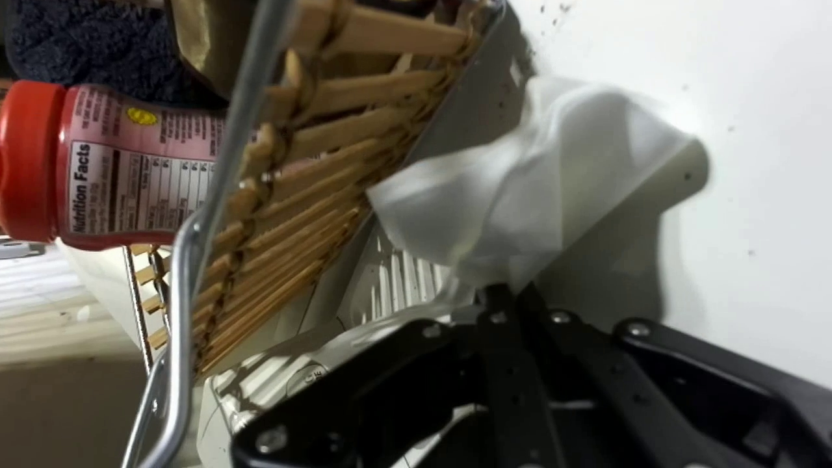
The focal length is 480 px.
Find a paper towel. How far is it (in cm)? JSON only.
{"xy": [552, 175], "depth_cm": 12.5}
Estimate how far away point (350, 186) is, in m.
0.19
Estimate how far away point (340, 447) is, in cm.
8.7
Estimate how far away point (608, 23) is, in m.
0.14
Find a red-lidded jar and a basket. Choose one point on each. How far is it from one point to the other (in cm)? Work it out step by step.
Red-lidded jar: pixel (130, 169), depth ~ 18.7 cm
Basket: pixel (364, 88), depth ~ 12.2 cm
Gap across the image ~ 10.0 cm
Depth gap = 18.7 - 12.2 = 6.5 cm
Straight-line distance = sqrt(gap across the image**2 + depth gap**2) = sqrt(10.0**2 + 6.5**2) = 11.9 cm
